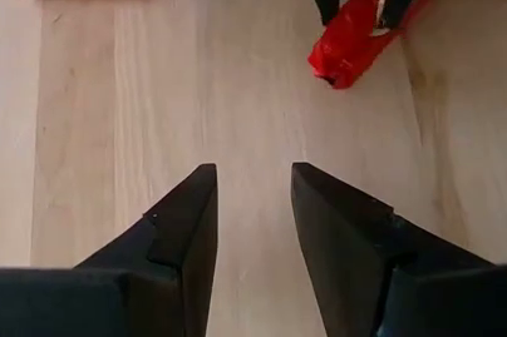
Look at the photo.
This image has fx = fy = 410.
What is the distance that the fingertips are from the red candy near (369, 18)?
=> 9.4 centimeters
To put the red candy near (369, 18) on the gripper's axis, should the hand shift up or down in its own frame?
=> up
